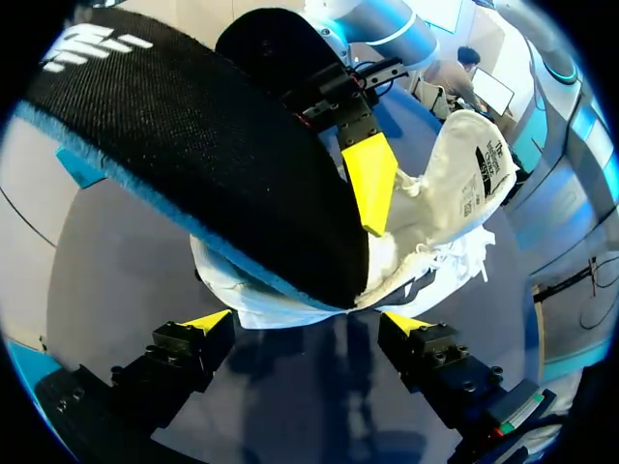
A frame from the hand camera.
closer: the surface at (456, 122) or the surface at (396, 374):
The surface at (456, 122).
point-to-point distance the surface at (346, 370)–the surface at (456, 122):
0.214 metres.
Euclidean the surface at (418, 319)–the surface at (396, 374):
0.063 metres.
